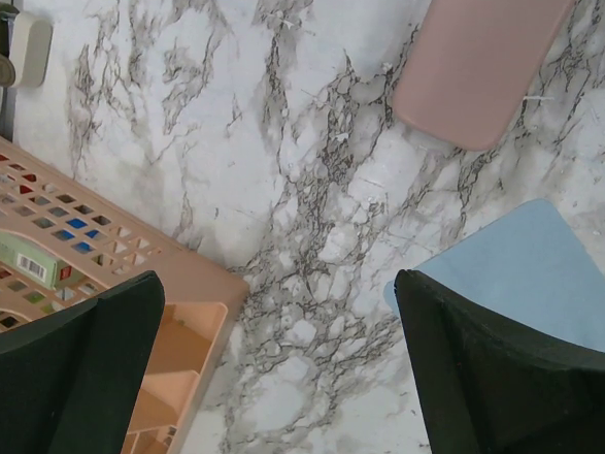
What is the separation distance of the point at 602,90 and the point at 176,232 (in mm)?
333

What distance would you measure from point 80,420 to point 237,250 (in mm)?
263

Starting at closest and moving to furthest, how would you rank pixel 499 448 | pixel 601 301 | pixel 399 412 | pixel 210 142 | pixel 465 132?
pixel 499 448
pixel 465 132
pixel 601 301
pixel 210 142
pixel 399 412

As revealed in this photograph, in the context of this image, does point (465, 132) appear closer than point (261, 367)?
Yes

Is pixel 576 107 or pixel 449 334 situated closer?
pixel 449 334

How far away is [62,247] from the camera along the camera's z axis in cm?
30.9

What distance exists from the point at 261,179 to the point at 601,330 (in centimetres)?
27.0

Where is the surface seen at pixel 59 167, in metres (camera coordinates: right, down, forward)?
(-0.239, -0.058, 0.391)

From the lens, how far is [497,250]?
285mm

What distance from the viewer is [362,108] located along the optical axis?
28.5 cm

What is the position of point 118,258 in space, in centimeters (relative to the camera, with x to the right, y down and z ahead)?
(-14.9, 2.5, 32.4)

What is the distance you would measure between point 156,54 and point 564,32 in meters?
0.285

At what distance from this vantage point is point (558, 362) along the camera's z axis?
6.6 cm

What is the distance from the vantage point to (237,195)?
338 millimetres

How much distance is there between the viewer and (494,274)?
0.956ft

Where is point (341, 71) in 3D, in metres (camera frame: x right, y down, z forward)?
(0.027, -0.108, 0.281)

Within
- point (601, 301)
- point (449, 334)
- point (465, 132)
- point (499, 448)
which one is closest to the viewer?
point (499, 448)

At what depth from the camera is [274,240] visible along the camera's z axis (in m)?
0.340

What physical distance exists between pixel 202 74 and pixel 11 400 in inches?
11.31

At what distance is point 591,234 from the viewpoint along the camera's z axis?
26.4 centimetres

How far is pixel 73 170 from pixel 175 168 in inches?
4.65

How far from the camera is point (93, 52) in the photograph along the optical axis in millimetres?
339
